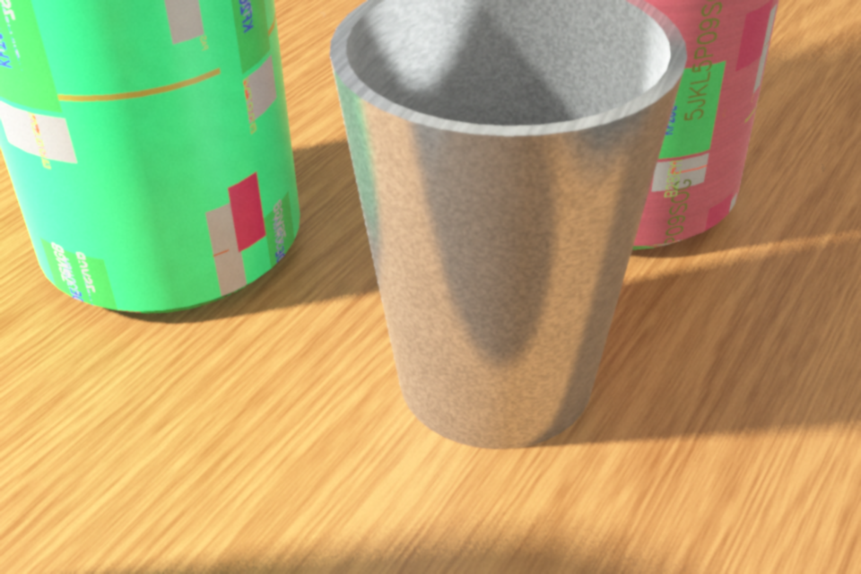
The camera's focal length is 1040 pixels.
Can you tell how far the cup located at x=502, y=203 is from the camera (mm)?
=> 177
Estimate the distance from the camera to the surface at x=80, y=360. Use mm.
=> 255
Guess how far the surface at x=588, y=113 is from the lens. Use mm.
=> 223
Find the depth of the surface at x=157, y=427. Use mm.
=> 237
